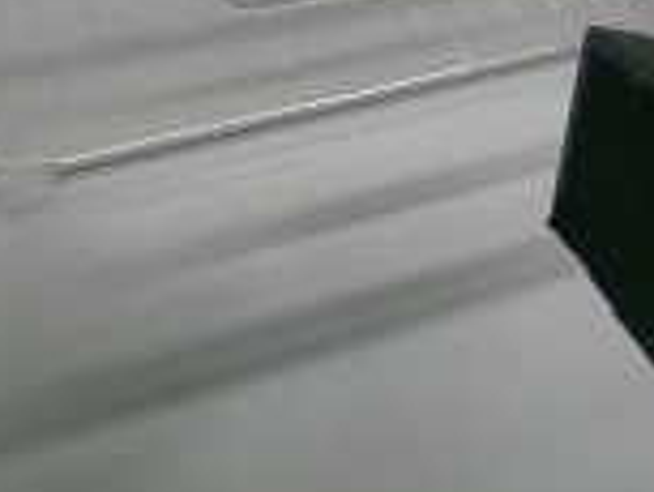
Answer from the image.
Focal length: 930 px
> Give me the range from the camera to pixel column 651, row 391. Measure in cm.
16.2 cm.
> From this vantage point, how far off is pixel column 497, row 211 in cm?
Roughly 17.0 cm from the viewpoint.
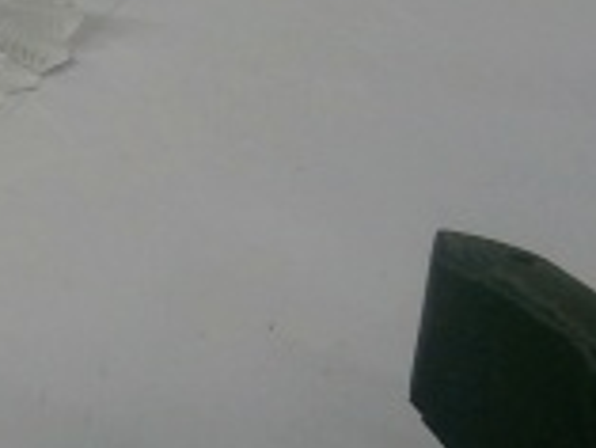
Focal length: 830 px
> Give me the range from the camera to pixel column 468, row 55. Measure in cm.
24.4 cm.
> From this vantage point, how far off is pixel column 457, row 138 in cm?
Roughly 21.8 cm from the viewpoint.
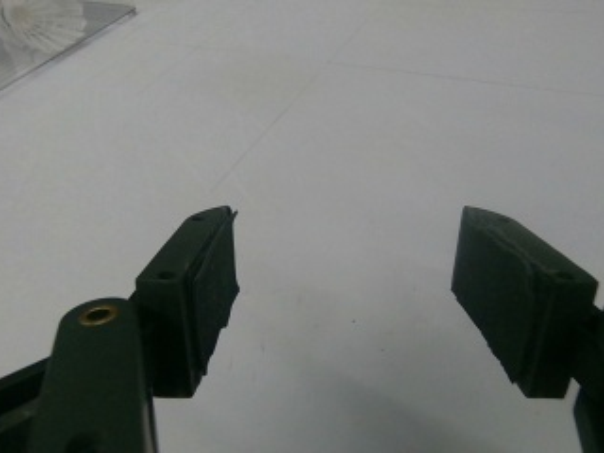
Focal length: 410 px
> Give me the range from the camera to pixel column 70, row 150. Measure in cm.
26.3 cm.
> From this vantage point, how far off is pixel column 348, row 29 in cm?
Roughly 31.6 cm from the viewpoint.
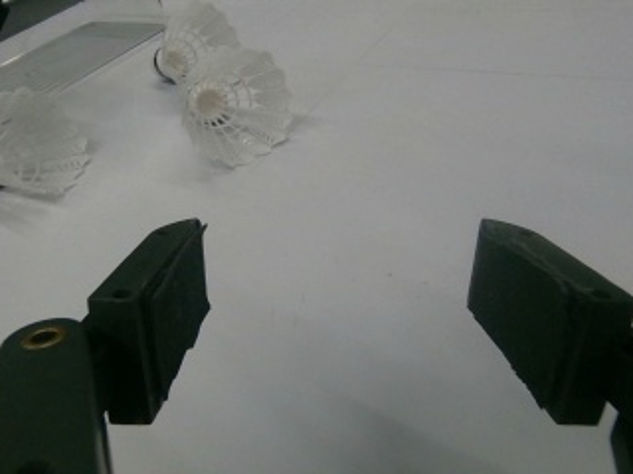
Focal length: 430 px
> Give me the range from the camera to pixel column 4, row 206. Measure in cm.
25.4 cm.
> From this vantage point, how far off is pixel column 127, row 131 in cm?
Roughly 29.7 cm from the viewpoint.
